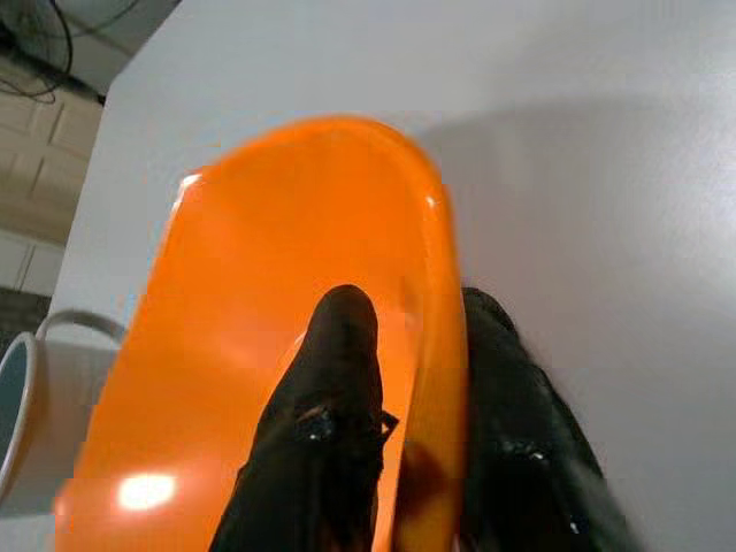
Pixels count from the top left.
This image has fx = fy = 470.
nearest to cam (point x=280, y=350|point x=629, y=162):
point x=629, y=162
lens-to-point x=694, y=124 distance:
0.112 meters
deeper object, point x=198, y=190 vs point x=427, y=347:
point x=198, y=190
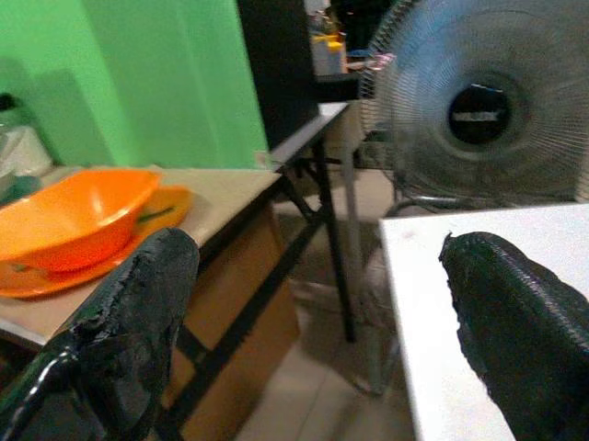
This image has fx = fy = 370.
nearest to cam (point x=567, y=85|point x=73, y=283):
point x=73, y=283
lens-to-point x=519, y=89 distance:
0.597 meters
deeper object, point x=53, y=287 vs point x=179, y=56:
point x=179, y=56
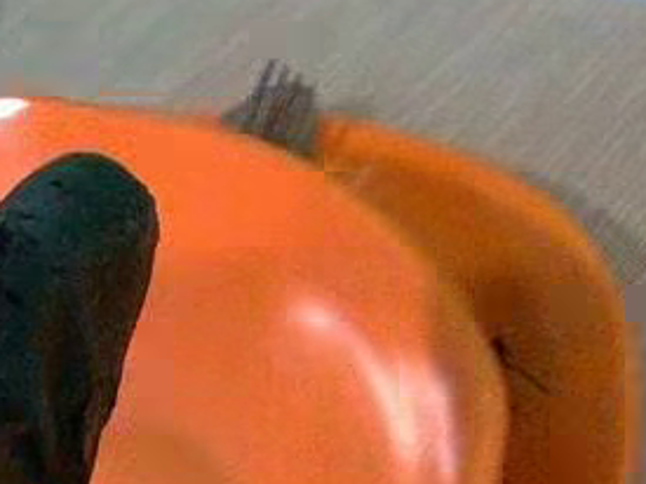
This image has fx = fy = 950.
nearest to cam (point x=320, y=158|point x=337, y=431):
point x=337, y=431
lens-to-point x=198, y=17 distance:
0.330 meters
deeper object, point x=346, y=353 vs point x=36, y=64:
point x=36, y=64
